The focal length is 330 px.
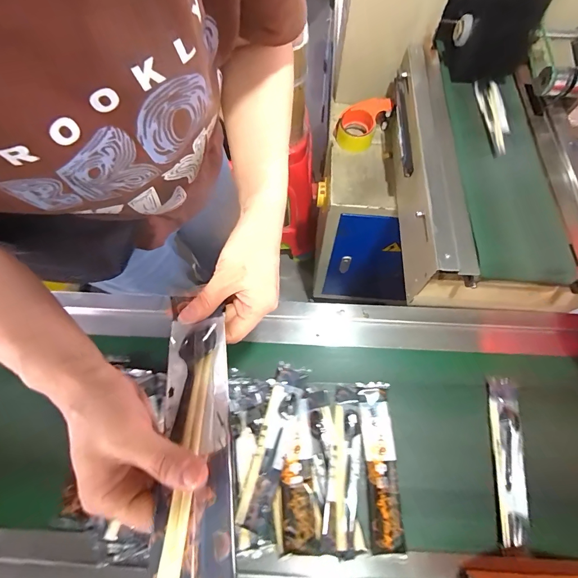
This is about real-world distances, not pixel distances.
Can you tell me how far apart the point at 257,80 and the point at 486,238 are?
0.436 metres

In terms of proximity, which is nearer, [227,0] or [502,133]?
[227,0]

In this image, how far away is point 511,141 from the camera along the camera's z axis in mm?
637

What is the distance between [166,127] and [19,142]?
91mm

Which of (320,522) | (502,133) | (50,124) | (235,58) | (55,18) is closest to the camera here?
(55,18)

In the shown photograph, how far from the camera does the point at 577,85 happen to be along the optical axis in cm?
61.8

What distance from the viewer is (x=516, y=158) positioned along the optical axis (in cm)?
62.3

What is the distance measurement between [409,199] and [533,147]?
0.800ft

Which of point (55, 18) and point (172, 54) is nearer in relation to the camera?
point (55, 18)

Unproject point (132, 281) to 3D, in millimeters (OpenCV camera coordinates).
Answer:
(-263, -13, 562)

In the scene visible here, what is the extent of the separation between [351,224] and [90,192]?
771 millimetres

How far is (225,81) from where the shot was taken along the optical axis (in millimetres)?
314

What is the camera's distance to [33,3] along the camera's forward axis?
0.508 feet

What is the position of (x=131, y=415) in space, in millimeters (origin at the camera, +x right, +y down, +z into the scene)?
(-104, 83, 221)

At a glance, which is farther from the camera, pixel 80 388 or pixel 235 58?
pixel 235 58

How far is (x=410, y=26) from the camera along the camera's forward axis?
0.712 m

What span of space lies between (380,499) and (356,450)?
7.3cm

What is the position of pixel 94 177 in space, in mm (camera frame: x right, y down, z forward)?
(-140, -80, 242)

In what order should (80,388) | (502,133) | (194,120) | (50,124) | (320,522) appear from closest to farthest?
(50,124) → (80,388) → (194,120) → (320,522) → (502,133)

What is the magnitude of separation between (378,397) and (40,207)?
0.512 m

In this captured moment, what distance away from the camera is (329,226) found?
2.686 feet

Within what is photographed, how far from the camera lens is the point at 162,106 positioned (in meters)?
0.230

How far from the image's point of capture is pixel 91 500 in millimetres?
204
